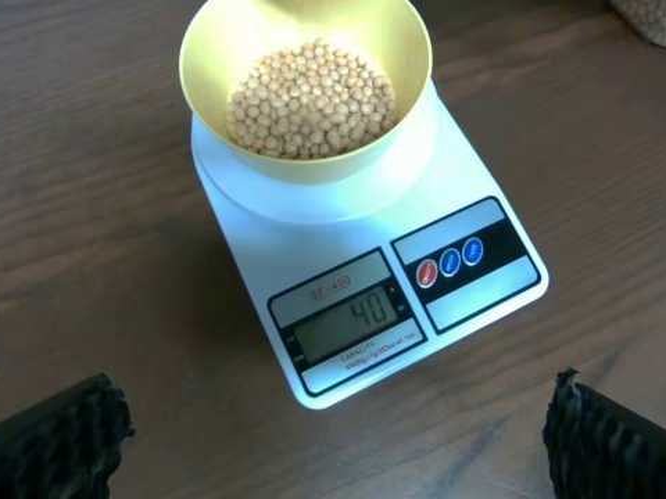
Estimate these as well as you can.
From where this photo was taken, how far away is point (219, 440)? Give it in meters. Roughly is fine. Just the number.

0.23

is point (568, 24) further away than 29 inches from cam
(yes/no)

no

